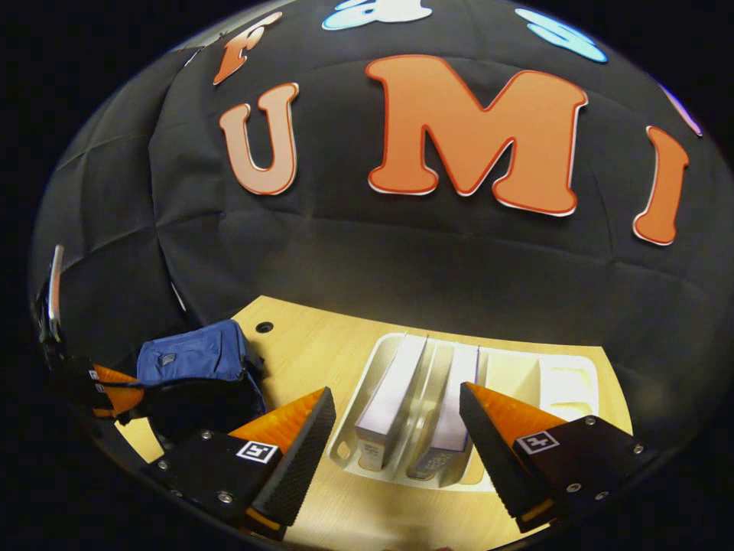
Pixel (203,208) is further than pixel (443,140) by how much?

22.4 centimeters.

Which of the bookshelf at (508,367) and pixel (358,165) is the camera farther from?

Pixel (358,165).

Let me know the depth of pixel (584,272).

34.7 centimeters.

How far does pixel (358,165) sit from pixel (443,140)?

15.9 centimeters.

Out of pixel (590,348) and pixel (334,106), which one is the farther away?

Pixel (590,348).

